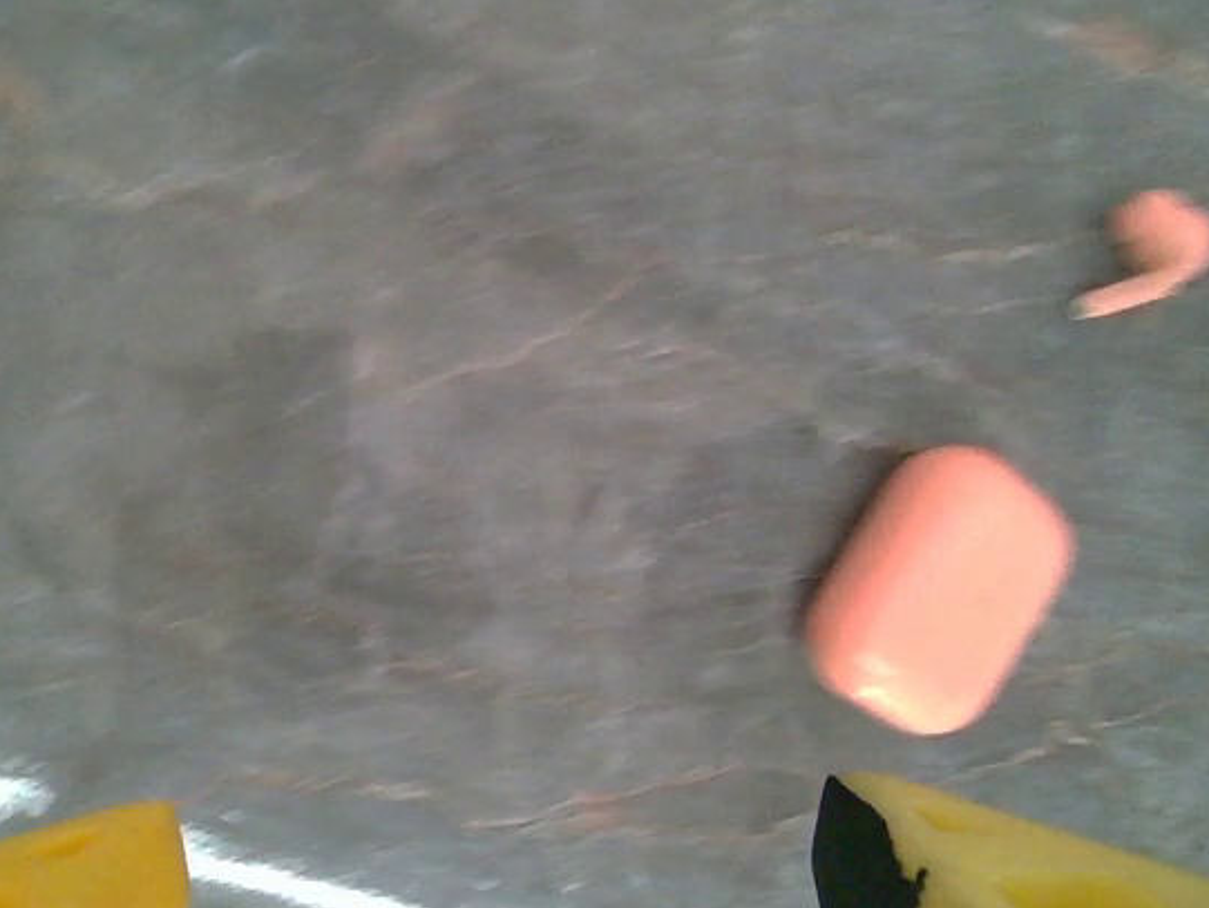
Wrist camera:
### Is the breadth of the pink case at <937, 589> smaller than 10 cm? Answer yes or no.
Yes

### what is distance between the pink case at <937, 589> and the pink earbud at <1149, 249>
Report lengths in cm.
9.6

### Depth of the pink case at <937, 589> from the viewer, in cm?
18.1

